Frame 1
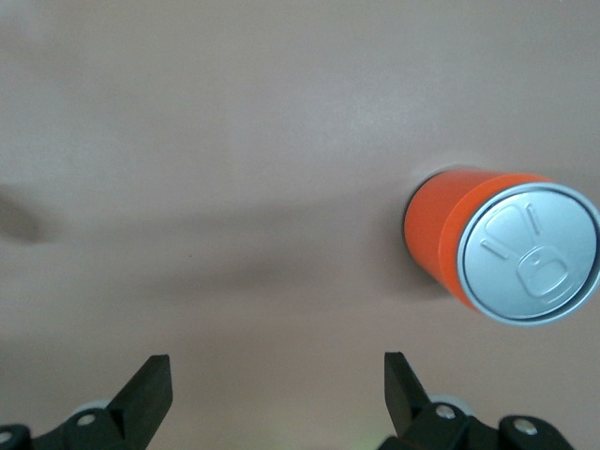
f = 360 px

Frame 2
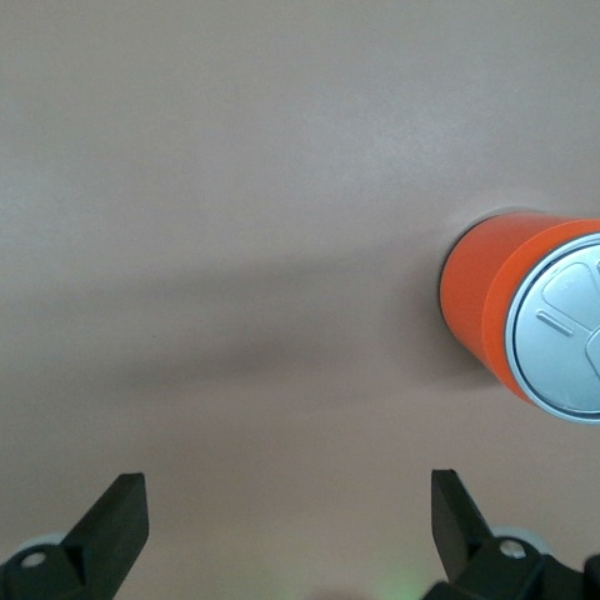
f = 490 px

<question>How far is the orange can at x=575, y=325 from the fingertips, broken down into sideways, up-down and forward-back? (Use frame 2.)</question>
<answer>22.1 cm right, 1.3 cm up and 23.2 cm forward</answer>
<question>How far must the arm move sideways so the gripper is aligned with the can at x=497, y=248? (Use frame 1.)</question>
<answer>22.8 cm right</answer>
